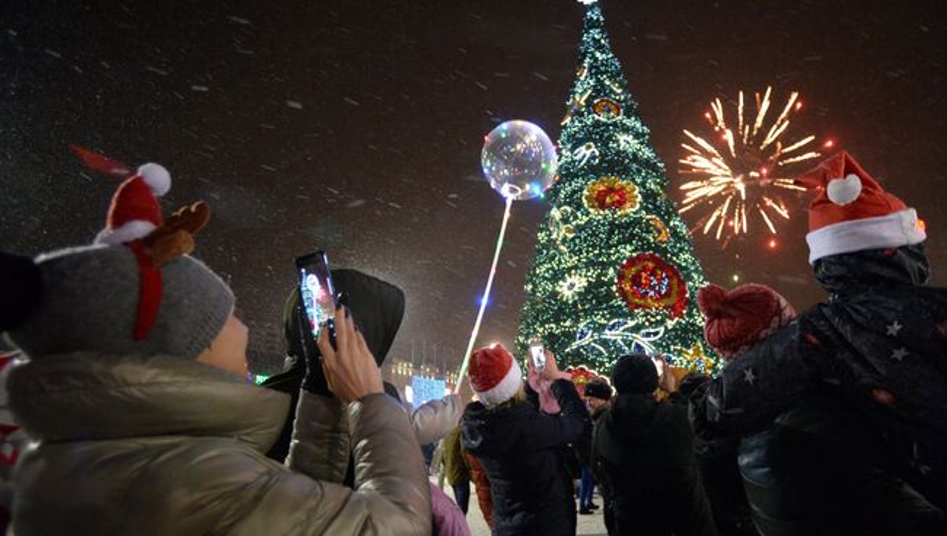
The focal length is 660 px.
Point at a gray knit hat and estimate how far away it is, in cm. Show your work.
Location: (114, 305)
Endpoints: (9, 334), (230, 305)
Apparent size = √((230 − 9)² + (334 − 305)²) = 223 px
Real size ≈ 30.9 cm
Distance = focal length × real size ÷ apparent size = 660 × 30.9 ÷ 223 = 91.5 cm
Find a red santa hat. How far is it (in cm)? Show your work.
Location: (854, 211)
Endpoints: (796, 181), (920, 242)
Apparent size = √((920 − 796)² + (242 − 181)²) = 138 px
Real size ≈ 28.5 cm
Distance = focal length × real size ÷ apparent size = 660 × 28.5 ÷ 138 = 136.3 cm
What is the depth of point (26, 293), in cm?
87.8
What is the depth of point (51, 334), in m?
0.89
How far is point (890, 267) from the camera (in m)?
1.29
